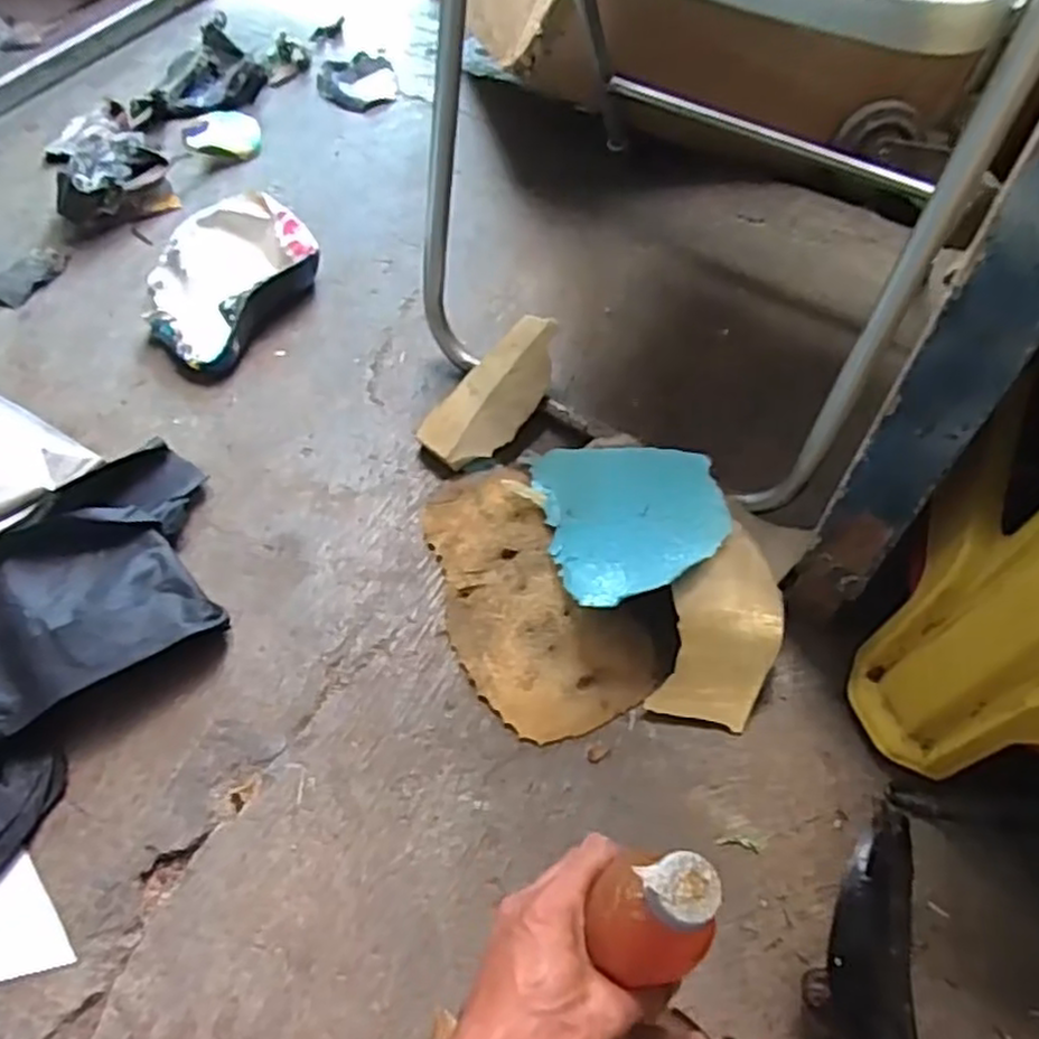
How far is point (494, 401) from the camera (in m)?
0.763
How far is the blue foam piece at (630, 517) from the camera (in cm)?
67.4
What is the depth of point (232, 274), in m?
0.849
